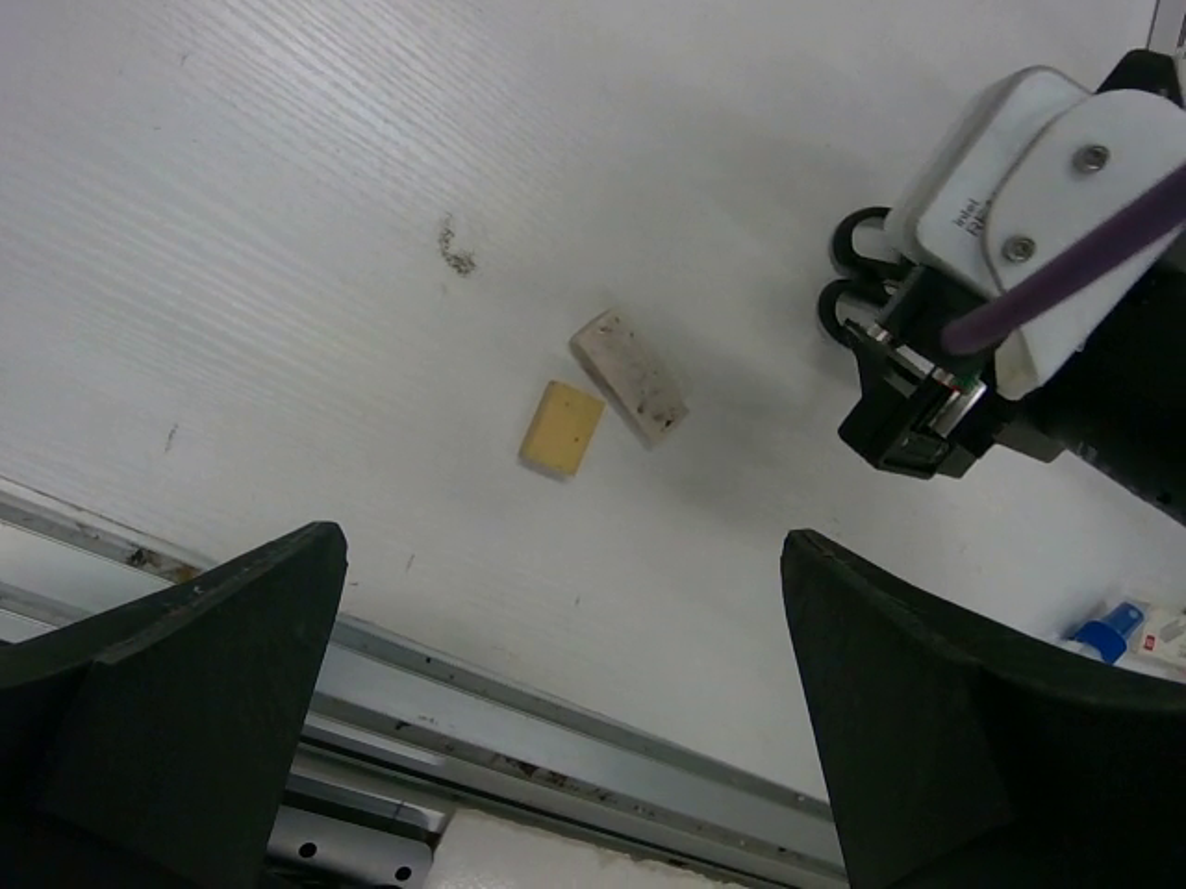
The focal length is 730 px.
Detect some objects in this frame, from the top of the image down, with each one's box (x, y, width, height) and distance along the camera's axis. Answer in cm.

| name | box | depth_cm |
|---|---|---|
| beige wooden block | [571, 309, 117, 135] | 28.6 |
| beige wooden block | [519, 382, 85, 94] | 28.1 |
| white bottle with blue cap | [1064, 602, 81, 63] | 38.5 |

